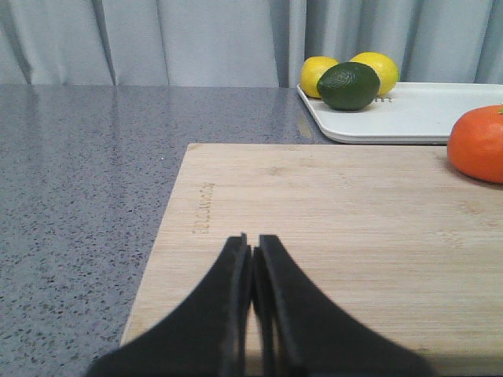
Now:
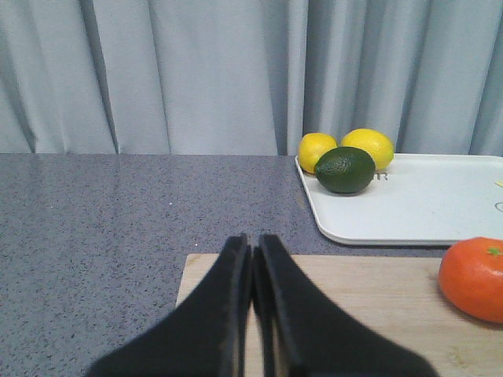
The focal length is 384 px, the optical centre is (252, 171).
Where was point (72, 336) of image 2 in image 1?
[71, 203]
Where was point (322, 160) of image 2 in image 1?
[325, 75]
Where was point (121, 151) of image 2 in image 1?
[119, 83]
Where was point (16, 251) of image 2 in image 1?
[14, 150]
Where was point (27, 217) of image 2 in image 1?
[25, 127]
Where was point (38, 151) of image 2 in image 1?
[34, 83]
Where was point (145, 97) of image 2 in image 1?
[142, 24]
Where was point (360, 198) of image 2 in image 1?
[364, 113]
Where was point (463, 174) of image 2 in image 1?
[469, 97]
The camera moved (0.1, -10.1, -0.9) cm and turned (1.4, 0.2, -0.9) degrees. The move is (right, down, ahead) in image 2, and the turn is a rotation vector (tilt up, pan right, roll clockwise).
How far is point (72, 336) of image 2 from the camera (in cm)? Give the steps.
Same point in image 1: (71, 203)
Lens distortion: small
With the camera's turn undone = (71, 203) rotated by (-1.4, -0.2, 0.9) degrees = (68, 210)
Disparity in y = 210 − 336 = -126 px
Pixels from centre = 210 − 171 = 39 px
Depth = (focal length × move down − pixels from centre × move ahead) / disparity = (384 × (-10.1) − 39 × (-0.9)) / (-126) = (-3878.4 − (-35.1)) / (-126) = -3843.3 / (-126) = 30.5 cm
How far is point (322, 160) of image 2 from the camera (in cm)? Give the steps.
Same point in image 1: (325, 75)
Lens distortion: small
With the camera's turn undone = (325, 75) rotated by (-1.4, -0.2, 0.9) degrees = (325, 86)
Disparity in y = 86 − 160 = -74 px
Pixels from centre = 86 − 171 = -85 px
Depth = (focal length × move down − pixels from centre × move ahead) / disparity = (384 × (-10.1) − (-85) × (-0.9)) / (-74) = (-3878.4 − 76.5) / (-74) = -3954.9 / (-74) = 53.4 cm
